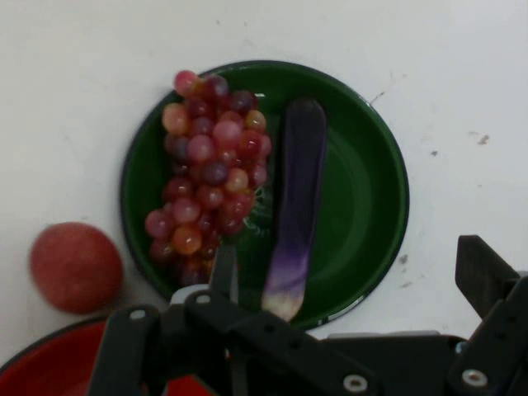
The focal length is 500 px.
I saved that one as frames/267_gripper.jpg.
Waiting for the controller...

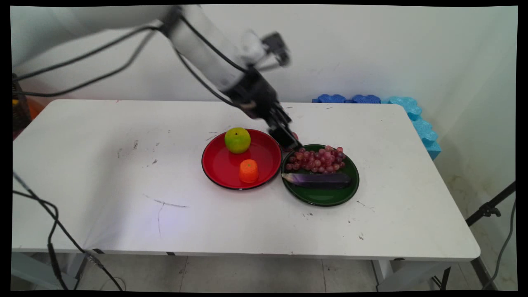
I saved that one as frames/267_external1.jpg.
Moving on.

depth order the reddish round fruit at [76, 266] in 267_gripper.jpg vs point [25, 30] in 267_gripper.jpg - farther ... Point [25, 30] in 267_gripper.jpg.
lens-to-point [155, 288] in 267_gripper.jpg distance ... 363 mm.
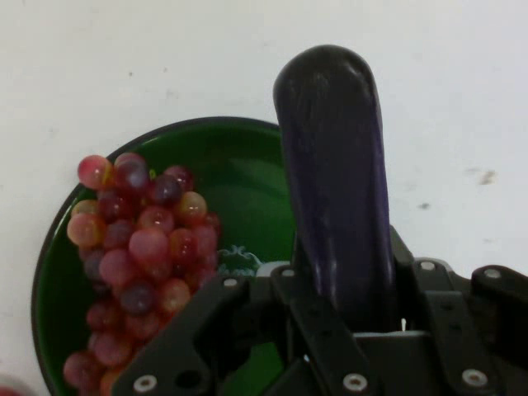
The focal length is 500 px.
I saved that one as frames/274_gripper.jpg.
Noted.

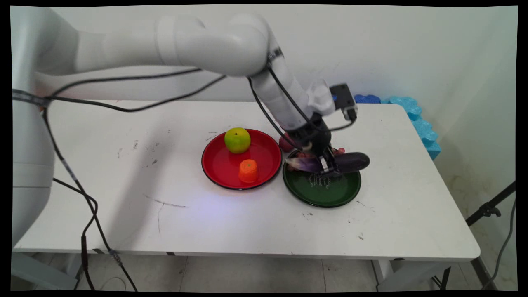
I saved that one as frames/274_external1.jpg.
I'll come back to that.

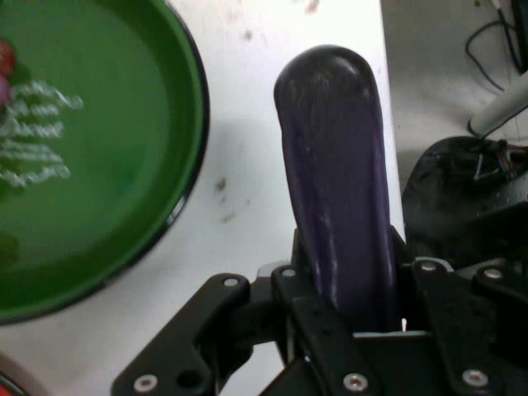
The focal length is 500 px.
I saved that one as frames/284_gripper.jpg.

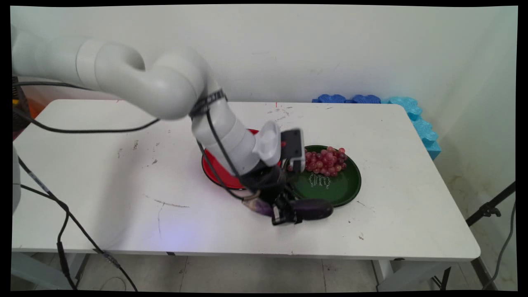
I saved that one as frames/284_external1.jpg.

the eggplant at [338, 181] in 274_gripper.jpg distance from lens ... 150 mm.
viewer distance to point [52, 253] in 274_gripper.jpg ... 311 mm.
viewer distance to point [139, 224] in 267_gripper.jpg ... 381 mm.
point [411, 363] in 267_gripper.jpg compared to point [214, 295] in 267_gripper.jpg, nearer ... Point [411, 363] in 267_gripper.jpg.
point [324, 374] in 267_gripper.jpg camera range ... 96 mm.
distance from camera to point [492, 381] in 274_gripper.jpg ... 93 mm.
